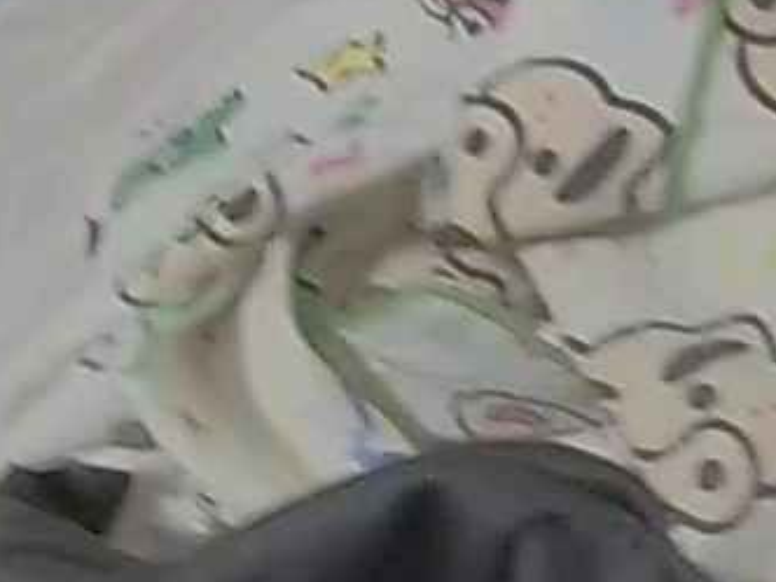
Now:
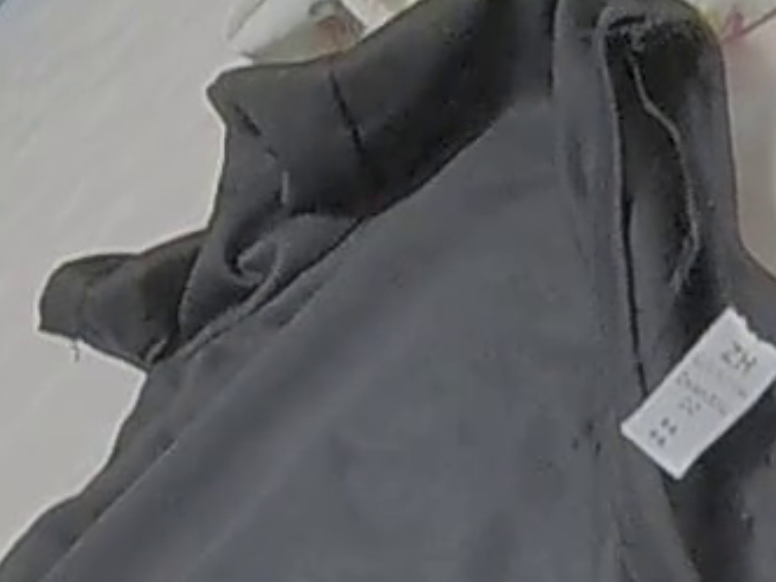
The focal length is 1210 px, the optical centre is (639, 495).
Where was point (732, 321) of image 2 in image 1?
out of view
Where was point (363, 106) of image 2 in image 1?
out of view
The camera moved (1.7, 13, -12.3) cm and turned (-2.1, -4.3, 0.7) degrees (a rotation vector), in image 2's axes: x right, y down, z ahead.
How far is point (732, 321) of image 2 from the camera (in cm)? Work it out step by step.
Match in image 1: out of view, so can't triangulate
Depth by eye ≈ 23.9 cm
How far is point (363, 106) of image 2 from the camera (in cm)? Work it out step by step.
Match in image 1: out of view, so can't triangulate
Depth by eye ≈ 32.5 cm
